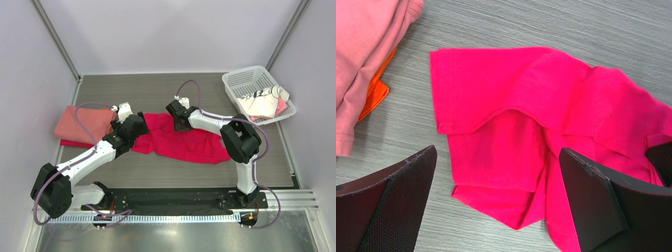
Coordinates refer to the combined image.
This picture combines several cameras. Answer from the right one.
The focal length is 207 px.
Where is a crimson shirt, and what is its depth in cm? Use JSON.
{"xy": [546, 121], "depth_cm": 23.7}
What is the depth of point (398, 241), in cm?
9.4
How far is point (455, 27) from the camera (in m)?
0.267
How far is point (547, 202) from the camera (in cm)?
24.6
